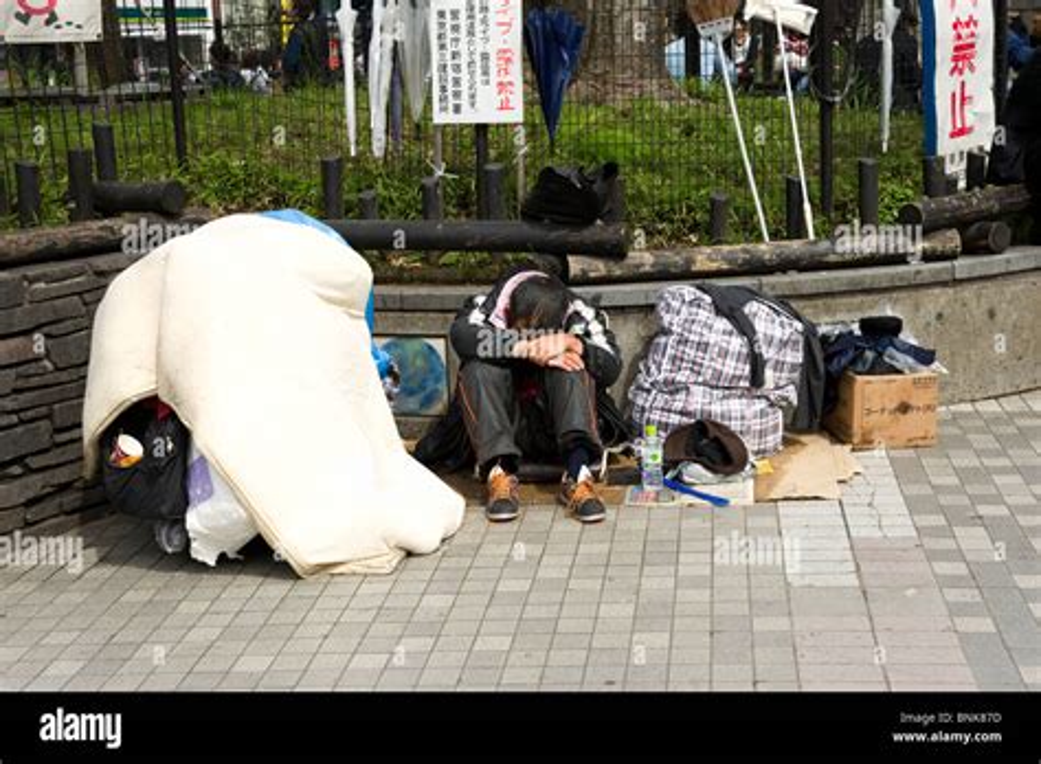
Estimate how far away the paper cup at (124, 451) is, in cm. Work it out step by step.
Edges: (108, 454), (144, 454)
True span ≈ 15.3 cm
Span in the image = 144 − 108 = 36 px
Focal length ≈ 1700 px
Distance = focal length × true span / span in the image = 1700 × 15.3 / 36 = 722.5 cm
